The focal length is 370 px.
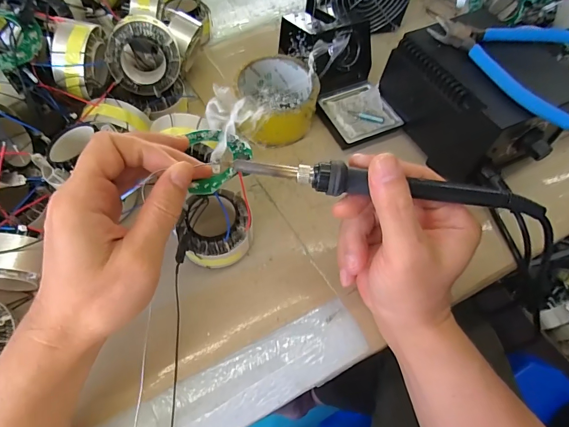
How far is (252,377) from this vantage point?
284 mm

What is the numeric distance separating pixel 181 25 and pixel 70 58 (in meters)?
0.123

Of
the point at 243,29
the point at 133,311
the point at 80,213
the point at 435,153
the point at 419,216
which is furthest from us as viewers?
the point at 243,29

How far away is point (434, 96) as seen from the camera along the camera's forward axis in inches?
13.75

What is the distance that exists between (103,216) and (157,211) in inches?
1.13

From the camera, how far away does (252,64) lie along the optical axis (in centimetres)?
38.8

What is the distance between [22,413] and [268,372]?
0.163 meters

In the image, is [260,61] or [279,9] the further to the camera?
[279,9]

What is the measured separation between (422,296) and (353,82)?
0.865 feet

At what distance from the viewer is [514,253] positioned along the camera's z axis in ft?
1.148

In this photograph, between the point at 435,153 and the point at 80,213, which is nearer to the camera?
the point at 80,213

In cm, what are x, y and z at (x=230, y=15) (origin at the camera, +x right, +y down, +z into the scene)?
(-7.5, -27.3, 50.2)

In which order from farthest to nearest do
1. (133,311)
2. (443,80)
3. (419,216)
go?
(443,80), (419,216), (133,311)

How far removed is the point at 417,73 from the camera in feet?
1.165

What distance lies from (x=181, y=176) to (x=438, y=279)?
0.563 ft

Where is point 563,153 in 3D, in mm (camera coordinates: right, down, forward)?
(293, -63, 414)

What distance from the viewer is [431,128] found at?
369mm

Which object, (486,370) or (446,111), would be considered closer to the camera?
(486,370)

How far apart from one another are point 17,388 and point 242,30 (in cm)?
45.7

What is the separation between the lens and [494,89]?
12.77 inches

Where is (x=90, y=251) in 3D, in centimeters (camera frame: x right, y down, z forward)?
(-10.0, 2.0, 18.2)

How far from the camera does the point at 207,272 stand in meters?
0.317

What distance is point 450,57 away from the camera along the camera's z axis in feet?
1.134
